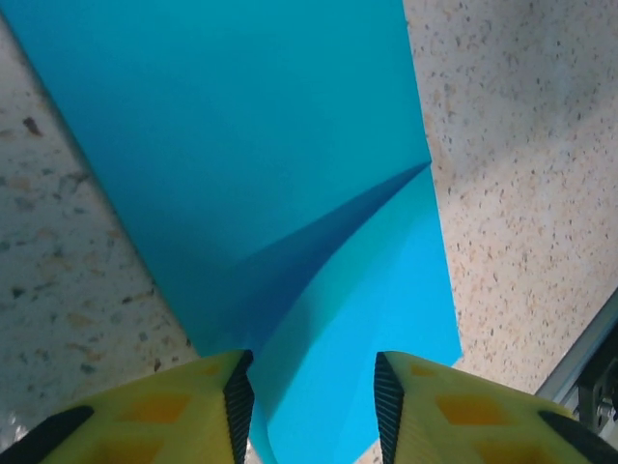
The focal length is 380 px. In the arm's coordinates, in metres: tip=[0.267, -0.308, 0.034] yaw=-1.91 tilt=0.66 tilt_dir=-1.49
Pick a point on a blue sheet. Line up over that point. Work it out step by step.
Blue sheet: pixel (249, 134)
Spot straight below the gripper: (270, 334)
Error right in the picture ≈ -0.005 m
Error up in the picture ≈ 0.057 m
Picture right, in the arm's axes = (cos(yaw), sin(yaw)) = (cos(-1.91), sin(-1.91)) = (-0.333, -0.943)
Picture up, in the arm's axes = (-sin(yaw), cos(yaw)) = (0.943, -0.333)
Move = error right · picture right + error up · picture up = -0.005 · (-0.333, -0.943) + 0.057 · (0.943, -0.333) = (0.055, -0.014) m
Goal = tip + move = (0.267, -0.308) + (0.055, -0.014) = (0.322, -0.322) m
Length of the move = √(0.055² + (-0.014)²) = 0.057 m
Lined up before moving (within 0.02 m)? 0.057 ≥ 0.02, so no
